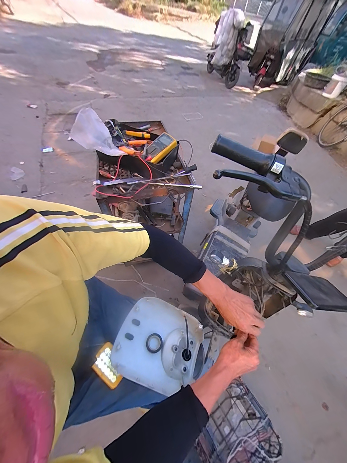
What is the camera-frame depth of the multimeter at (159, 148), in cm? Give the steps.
Edges: (146, 161), (172, 136)
Physical size across the view ~ 15.6 cm
Apparent size = sqrt((172 - 146)**2 + (161 - 136)**2) = 36 px
Focal length ~ 160 px
Distance = focal length * physical size / apparent size = 160 * 15.6 / 36 = 69.3 cm
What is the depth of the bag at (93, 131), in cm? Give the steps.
Edges: (82, 108), (119, 156)
Physical size across the view ~ 24.1 cm
Apparent size = sqrt((119 - 82)**2 + (156 - 108)**2) = 61 px
Distance = focal length * physical size / apparent size = 160 * 24.1 / 61 = 63.2 cm
